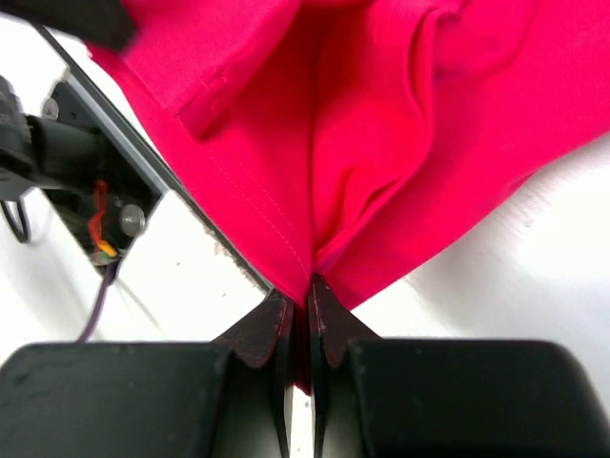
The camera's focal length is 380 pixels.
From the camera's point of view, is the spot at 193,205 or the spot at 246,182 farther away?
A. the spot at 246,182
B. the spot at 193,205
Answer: B
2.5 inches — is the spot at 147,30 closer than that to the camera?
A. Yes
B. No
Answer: B
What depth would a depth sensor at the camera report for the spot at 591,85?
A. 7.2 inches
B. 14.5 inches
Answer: A
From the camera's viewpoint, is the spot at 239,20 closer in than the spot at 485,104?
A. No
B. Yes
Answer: B
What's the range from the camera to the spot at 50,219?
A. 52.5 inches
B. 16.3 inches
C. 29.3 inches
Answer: B
